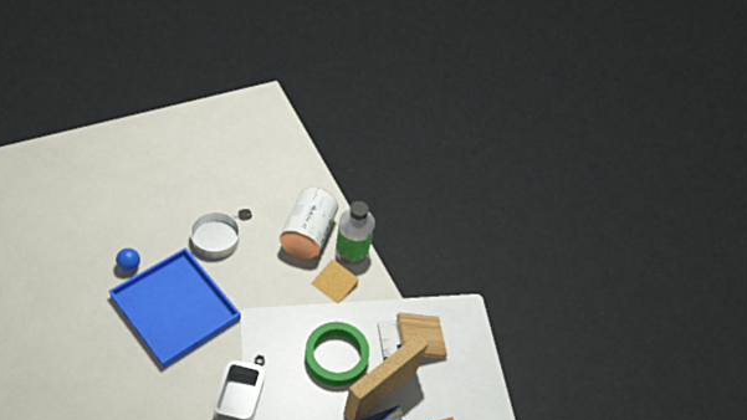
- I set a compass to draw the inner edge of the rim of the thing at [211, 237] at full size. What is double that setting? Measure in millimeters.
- approximately 81 millimeters
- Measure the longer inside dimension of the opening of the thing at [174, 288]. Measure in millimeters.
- approximately 154 millimeters
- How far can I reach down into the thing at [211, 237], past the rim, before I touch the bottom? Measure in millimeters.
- approximately 22 millimeters
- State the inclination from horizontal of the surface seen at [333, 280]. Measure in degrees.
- approximately 17 deg
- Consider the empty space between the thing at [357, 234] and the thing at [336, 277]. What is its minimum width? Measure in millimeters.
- approximately 17 millimeters
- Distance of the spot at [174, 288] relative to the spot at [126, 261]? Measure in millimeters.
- approximately 89 millimeters
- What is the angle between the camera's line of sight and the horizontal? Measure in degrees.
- approximately 51 deg
